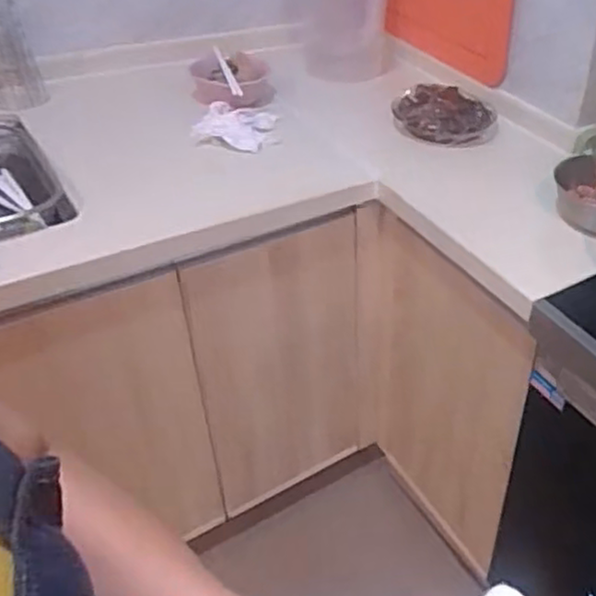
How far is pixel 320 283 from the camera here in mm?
1233

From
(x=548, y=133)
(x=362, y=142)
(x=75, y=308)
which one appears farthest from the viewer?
(x=362, y=142)

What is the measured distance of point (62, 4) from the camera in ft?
4.77

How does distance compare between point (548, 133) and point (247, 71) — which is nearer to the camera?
point (548, 133)

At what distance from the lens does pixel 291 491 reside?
1.61 metres

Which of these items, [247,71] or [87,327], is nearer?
[87,327]

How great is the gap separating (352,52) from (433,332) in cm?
63.7

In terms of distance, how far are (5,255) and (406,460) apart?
32.40 inches

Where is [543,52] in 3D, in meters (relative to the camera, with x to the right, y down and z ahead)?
(0.442, -0.445, 1.166)

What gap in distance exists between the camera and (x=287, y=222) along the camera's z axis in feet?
3.59

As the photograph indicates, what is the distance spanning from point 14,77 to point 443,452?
107.0cm

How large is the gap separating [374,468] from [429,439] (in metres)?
0.31

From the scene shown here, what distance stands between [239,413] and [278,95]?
0.64m

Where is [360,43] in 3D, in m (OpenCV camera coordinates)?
(0.140, -0.538, 1.446)

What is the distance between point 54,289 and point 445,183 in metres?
0.63

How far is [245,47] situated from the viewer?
1.56 m

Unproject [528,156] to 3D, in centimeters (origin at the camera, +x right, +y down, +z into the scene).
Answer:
(39.4, -24.3, 111.6)

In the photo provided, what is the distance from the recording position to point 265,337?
4.267 feet

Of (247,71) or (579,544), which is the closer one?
(247,71)

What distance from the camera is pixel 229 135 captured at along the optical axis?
1.25 m

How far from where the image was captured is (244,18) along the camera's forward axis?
1560mm

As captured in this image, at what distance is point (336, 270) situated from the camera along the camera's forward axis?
1214 mm

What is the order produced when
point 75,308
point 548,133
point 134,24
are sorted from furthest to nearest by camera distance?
point 134,24 → point 548,133 → point 75,308
